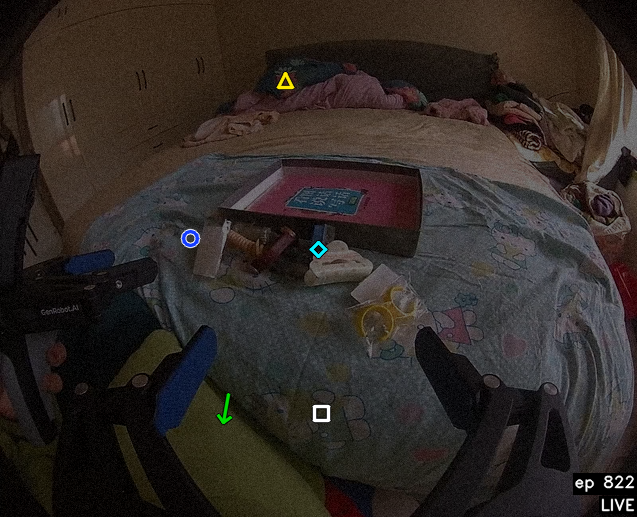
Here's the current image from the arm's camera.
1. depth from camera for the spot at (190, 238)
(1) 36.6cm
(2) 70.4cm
1
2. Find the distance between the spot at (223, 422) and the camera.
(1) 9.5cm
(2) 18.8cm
2
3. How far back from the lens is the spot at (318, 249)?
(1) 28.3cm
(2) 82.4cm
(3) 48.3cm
1
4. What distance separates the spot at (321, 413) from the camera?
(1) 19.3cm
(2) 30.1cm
1
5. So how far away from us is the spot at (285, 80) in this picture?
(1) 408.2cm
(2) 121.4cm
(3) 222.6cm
2
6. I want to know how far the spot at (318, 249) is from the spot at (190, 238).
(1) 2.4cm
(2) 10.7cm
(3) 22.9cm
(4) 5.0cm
3
